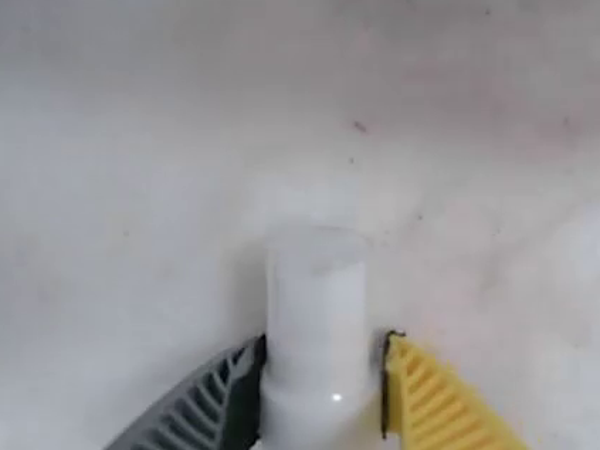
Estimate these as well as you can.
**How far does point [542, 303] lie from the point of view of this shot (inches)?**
about 5.7in

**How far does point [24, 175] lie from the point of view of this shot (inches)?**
about 5.9in

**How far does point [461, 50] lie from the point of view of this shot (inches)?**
about 5.3in

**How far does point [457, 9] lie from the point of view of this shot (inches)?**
about 5.2in

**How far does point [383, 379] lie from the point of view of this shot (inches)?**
about 4.9in

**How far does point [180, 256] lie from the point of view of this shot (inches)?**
about 6.1in

